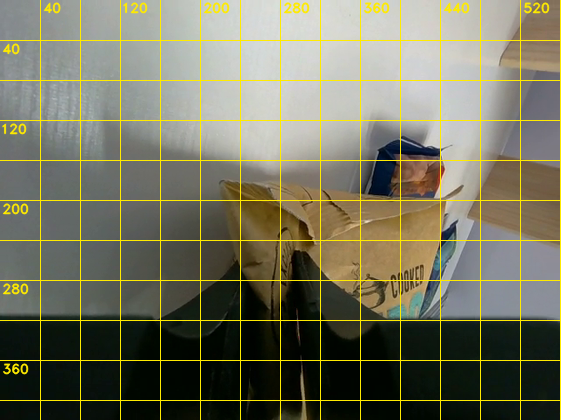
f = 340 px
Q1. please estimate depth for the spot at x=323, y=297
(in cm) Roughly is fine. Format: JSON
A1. {"answer_cm": 9}

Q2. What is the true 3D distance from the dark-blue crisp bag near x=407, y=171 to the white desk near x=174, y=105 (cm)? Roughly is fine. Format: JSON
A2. {"answer_cm": 19}

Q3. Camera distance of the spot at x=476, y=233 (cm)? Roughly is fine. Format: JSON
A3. {"answer_cm": 97}

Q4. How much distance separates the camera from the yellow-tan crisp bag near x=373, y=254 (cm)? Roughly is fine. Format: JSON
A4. {"answer_cm": 16}

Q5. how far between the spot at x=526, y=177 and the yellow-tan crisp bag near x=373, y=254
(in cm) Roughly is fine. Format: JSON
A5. {"answer_cm": 81}

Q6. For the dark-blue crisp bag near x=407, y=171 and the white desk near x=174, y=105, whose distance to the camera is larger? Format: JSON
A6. {"answer": "dark-blue crisp bag"}

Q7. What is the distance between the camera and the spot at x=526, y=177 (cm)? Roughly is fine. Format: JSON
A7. {"answer_cm": 78}

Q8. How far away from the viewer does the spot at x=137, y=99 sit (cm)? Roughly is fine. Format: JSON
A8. {"answer_cm": 11}

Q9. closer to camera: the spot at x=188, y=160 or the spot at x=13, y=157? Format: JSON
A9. {"answer": "spot at x=13, y=157"}

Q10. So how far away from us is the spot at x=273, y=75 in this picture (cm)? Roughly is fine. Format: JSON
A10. {"answer_cm": 15}

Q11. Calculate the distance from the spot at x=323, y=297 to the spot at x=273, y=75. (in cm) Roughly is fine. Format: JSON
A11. {"answer_cm": 10}

